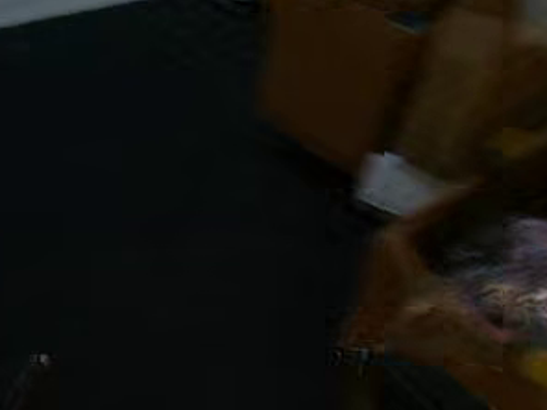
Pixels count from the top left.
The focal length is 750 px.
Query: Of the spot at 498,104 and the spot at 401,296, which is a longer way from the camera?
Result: The spot at 498,104
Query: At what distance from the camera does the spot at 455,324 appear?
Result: Approximately 0.603 m
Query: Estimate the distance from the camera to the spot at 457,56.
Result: Approximately 0.961 m
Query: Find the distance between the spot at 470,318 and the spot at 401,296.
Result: Approximately 0.067 m
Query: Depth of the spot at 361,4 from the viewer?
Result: Approximately 1.014 m
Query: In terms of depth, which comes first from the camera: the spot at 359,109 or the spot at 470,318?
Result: The spot at 470,318
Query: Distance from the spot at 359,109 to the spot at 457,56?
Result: Approximately 0.145 m
